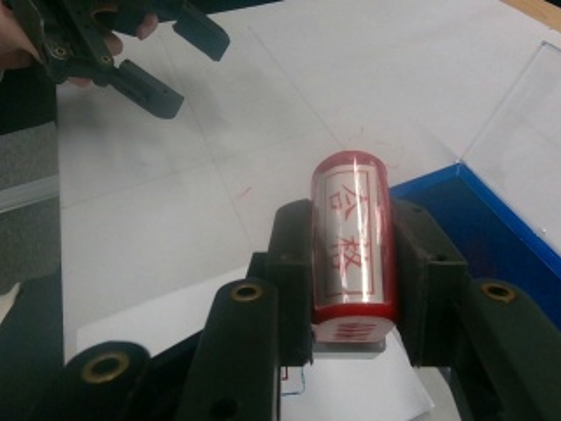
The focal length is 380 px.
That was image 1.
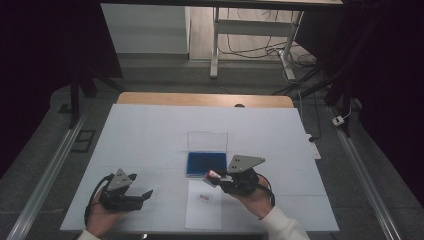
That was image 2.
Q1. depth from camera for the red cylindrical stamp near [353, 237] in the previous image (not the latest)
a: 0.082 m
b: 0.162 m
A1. a: 0.082 m

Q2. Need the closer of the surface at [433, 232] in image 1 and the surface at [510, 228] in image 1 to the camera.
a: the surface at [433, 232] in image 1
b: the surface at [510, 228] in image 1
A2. a: the surface at [433, 232] in image 1

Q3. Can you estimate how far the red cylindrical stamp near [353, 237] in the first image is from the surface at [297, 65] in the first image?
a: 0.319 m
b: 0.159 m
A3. a: 0.319 m

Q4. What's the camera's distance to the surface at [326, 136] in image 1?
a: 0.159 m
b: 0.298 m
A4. b: 0.298 m

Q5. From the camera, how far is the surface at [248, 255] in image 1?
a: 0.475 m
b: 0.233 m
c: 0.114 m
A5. b: 0.233 m

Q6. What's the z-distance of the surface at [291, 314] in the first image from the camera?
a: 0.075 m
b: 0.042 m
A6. a: 0.075 m

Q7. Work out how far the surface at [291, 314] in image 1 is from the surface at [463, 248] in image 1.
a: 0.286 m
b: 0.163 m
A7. b: 0.163 m

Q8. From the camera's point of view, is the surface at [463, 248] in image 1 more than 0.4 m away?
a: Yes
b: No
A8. b: No

